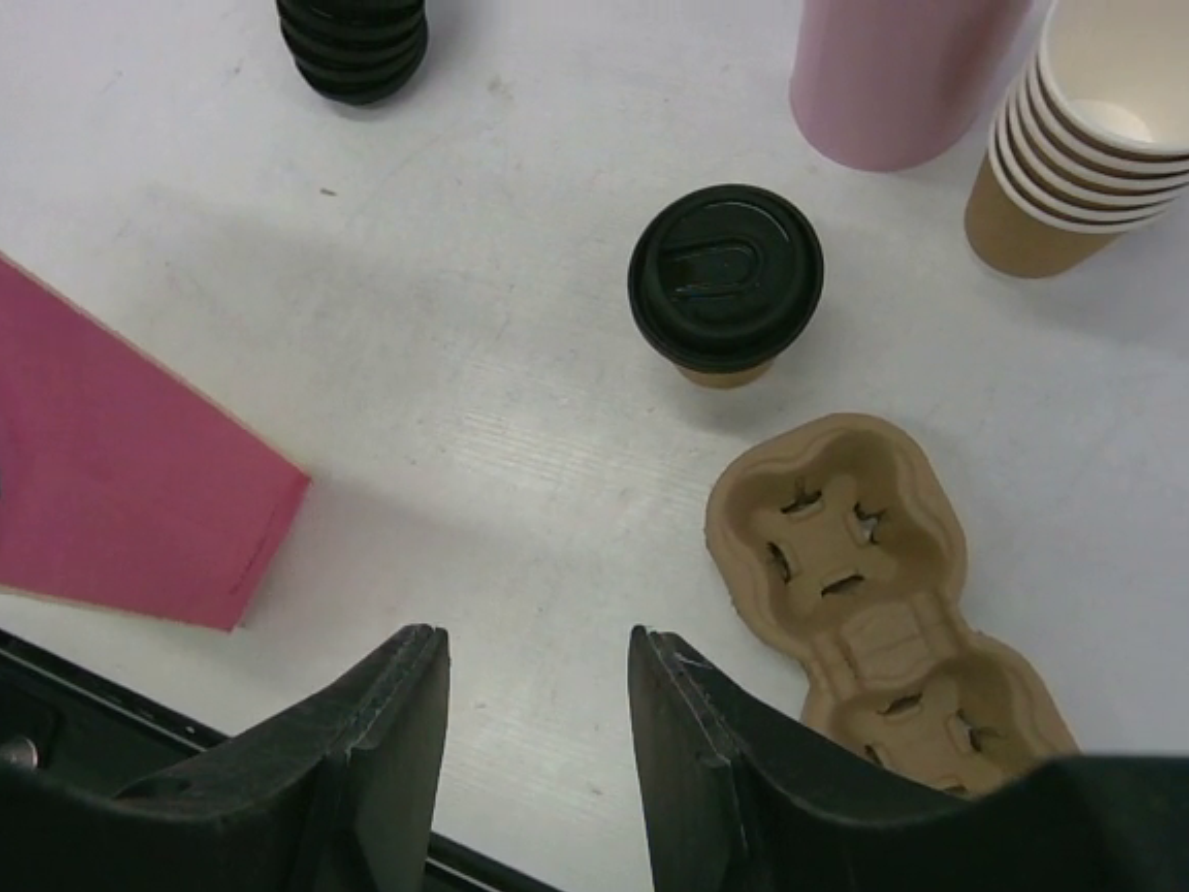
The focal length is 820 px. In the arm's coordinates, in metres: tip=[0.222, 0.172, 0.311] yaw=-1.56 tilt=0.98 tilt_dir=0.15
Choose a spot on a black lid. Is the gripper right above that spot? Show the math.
Black lid: at (729, 259)
Going straight down, the gripper lands at: (645, 579)
Gap right in the picture: about 0.046 m
Gap up in the picture: about 0.145 m
Picture right, in the arm's axes = (cos(yaw), sin(yaw)) = (cos(-1.56), sin(-1.56)) = (0.011, -1.000)
Picture up, in the arm's axes = (-sin(yaw), cos(yaw)) = (1.000, 0.011)
Move = gap right * picture right + gap up * picture up = 0.046 * (0.011, -1.000) + 0.145 * (1.000, 0.011) = (0.146, -0.044) m
New position = tip + move = (0.222, 0.172) + (0.146, -0.044) = (0.368, 0.128) m
Length of the move = sqrt(0.146^2 + (-0.044)^2) = 0.152 m
Lined up (within 0.02 m)? 0.152 >= 0.02, so no
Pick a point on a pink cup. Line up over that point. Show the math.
Pink cup: at (894, 73)
Going straight down, the gripper lands at: (645, 579)
Gap right in the picture: about 0.126 m
Gap up in the picture: about 0.239 m
Picture right, in the arm's axes = (cos(yaw), sin(yaw)) = (cos(-1.56), sin(-1.56)) = (0.011, -1.000)
Picture up, in the arm's axes = (-sin(yaw), cos(yaw)) = (1.000, 0.011)
Move = gap right * picture right + gap up * picture up = 0.126 * (0.011, -1.000) + 0.239 * (1.000, 0.011) = (0.240, -0.123) m
New position = tip + move = (0.222, 0.172) + (0.240, -0.123) = (0.462, 0.049) m
Length of the move = sqrt(0.240^2 + (-0.123)^2) = 0.270 m
Already lined up (within 0.02 m)? 0.270 >= 0.02, so no
